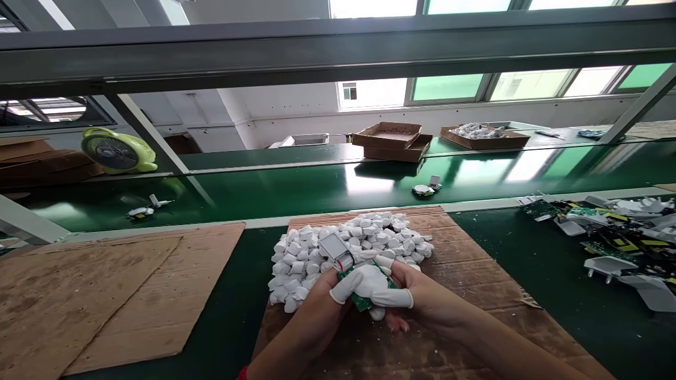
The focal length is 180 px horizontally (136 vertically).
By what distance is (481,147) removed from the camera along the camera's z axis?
83.6cm

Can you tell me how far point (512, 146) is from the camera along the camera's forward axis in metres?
0.811

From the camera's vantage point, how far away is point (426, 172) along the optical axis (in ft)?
8.940

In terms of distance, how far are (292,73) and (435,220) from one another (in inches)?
24.21

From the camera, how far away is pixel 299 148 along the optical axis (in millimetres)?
1086

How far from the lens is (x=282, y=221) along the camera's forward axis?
46.3cm

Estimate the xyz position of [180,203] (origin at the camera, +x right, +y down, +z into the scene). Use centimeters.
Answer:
(-88.2, 9.7, 105.1)

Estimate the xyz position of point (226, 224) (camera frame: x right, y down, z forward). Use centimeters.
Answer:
(-27.9, 11.3, 46.9)

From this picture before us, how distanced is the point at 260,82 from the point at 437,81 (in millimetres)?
2217

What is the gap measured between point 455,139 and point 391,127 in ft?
1.213

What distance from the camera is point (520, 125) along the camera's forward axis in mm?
1363

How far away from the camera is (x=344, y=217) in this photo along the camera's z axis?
1.488 feet

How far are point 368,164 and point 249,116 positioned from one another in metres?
1.781

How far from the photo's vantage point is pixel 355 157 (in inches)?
38.58

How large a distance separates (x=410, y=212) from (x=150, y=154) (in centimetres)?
116.0

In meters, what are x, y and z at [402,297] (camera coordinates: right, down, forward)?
(0.064, 0.139, 0.181)

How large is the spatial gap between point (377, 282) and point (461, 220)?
0.323 m

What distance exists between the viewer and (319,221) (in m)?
0.451
